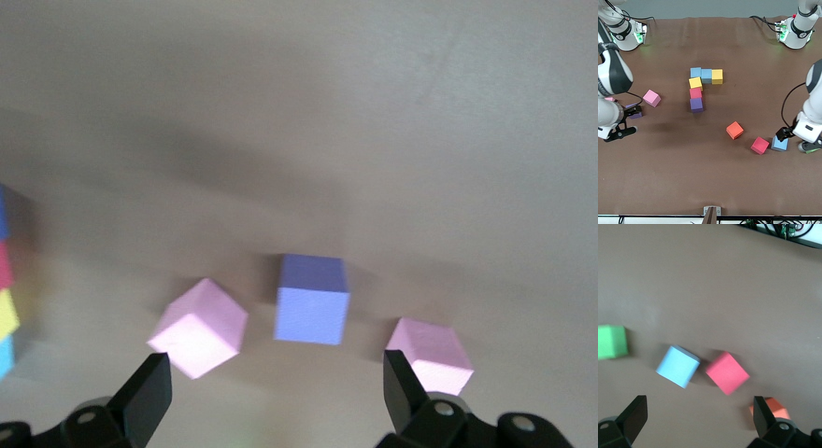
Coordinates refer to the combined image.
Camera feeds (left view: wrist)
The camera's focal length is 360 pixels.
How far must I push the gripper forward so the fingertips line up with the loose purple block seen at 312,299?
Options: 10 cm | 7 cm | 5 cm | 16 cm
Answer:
16 cm
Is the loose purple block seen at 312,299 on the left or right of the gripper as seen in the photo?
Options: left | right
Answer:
right
